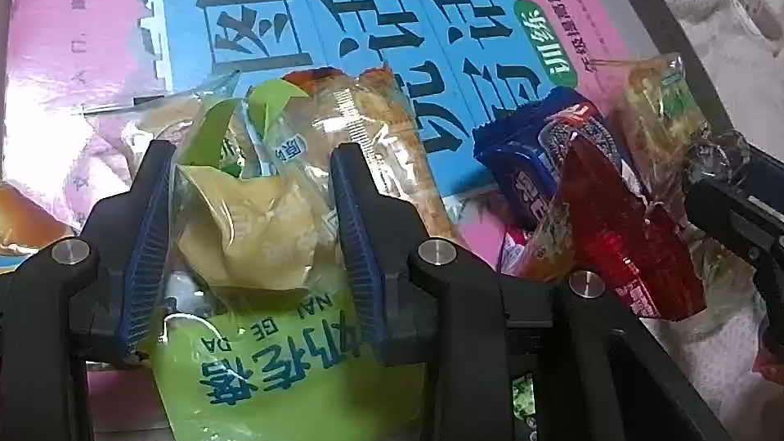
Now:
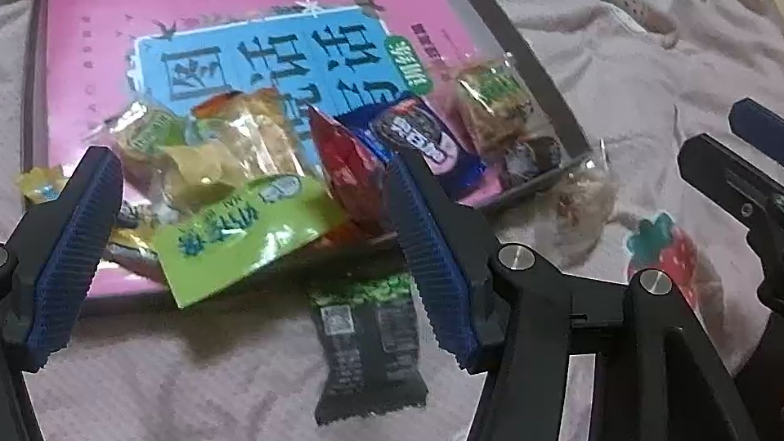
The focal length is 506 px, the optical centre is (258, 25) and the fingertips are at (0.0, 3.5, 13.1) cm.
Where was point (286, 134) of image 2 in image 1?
[426, 162]
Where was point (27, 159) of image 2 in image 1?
out of view
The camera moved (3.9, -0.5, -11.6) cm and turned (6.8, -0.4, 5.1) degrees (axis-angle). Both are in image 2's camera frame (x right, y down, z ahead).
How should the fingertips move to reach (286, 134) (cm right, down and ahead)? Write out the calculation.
In image 1: (426, 162)
Lens distortion: small
Without the rotation = (426, 162) rotated by (-6.8, 0.4, -5.1) degrees = (451, 213)
Shift in x = 451 - 286 = 165 px
Pixels from centre = 451 - 258 = 193 px
Depth = (focal length * move right - pixels from centre * move ahead) / shift = (506 * 3.9 - 193 * (-11.6)) / 165 = (1973.4 - (-2238.8)) / 165 = 4212.2 / 165 = 25.5 cm
Right of the camera = (x - centre x) * depth / focal length = (286 - 258) * 25.5 / 506 = 1.4 cm
Down from the camera = (y - centre y) * depth / focal length = (134 - 25) * 25.5 / 506 = 5.5 cm
Offset = (right, down, depth) - fingertips = (1.4, 5.5, 25.5) - (0.0, 3.5, 13.1) = (1.4, 2.0, 12.4) cm
Between the fingers? no
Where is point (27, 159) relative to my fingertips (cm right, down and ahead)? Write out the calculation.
In image 1: out of view, so can't triangulate
Depth ≈ 22.6 cm
Right of the camera ≈ -11.5 cm
Down from the camera ≈ 6.6 cm
Offset = (right, down, depth) - fingertips = (-11.5, 6.6, 22.6) - (0.0, 3.5, 13.1) = (-11.5, 3.1, 9.5) cm
Between the fingers? no
